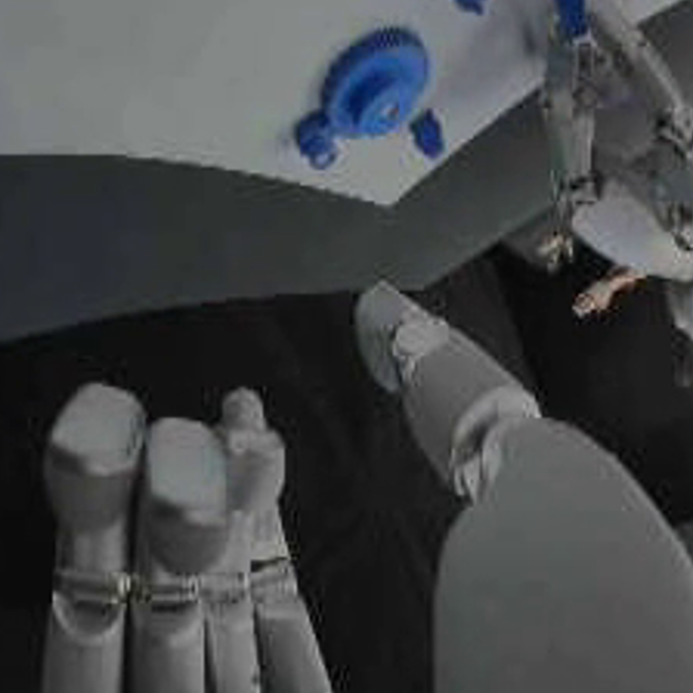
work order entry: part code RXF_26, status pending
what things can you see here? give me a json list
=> ["blue gear", "small blue parts", "pale table", "grey robot hand in the foreground", "second robotic hand or mechanism at the upper right"]
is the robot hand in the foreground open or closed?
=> open, nothing held
What depth would a depth sensor at the camera report for the gear at <372, 72>? Reply in plain English.
=> Looks like 0.198 meters.
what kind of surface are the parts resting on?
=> a plain pale tabletop
Can you tell how far the spot at pixel <264, 215> is from the camera? Reply in plain English.
=> Roughly 0.310 meters.
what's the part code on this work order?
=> RXF_26
